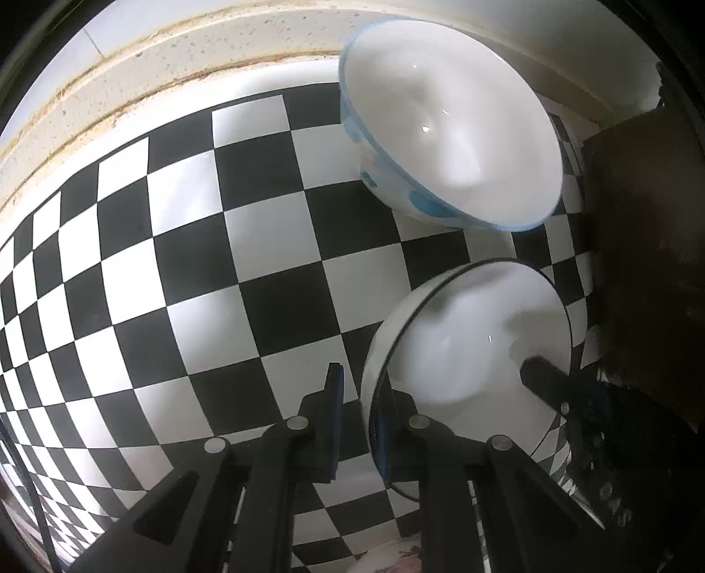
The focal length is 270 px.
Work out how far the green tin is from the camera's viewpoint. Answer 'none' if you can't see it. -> none
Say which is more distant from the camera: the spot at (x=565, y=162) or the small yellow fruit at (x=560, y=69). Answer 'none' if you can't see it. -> none
What's the depth to the checkered tabletop at (x=220, y=273)? Answer 'none' if you can't see it. -> About 12.4 cm
Can you tell how far the dark-rimmed white bowl is from the camera? Answer 'none' if you can't see it. -> About 14.7 cm
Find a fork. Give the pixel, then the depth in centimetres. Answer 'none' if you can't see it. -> none
